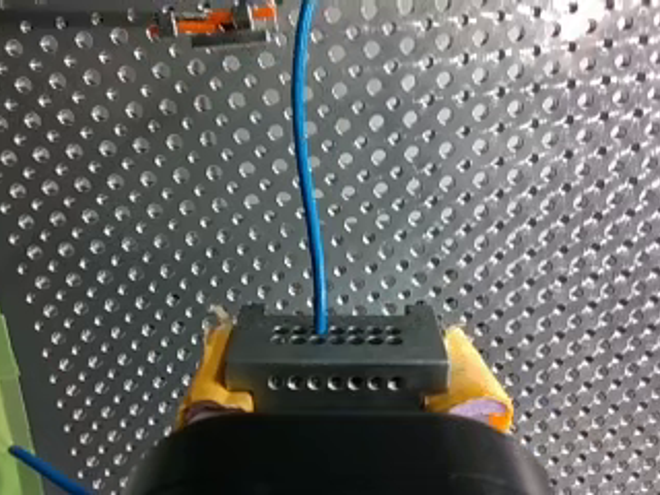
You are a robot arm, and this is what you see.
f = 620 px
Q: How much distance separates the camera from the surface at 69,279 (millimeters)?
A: about 398 millimeters
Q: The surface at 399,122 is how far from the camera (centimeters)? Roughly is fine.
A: about 37 centimeters
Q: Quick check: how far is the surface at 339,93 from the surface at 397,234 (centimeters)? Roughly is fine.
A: about 9 centimeters
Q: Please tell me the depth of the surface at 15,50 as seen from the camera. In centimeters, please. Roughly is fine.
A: about 35 centimeters
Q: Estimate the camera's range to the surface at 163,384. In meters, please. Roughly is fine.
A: about 0.42 meters
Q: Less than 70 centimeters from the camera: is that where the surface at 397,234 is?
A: yep
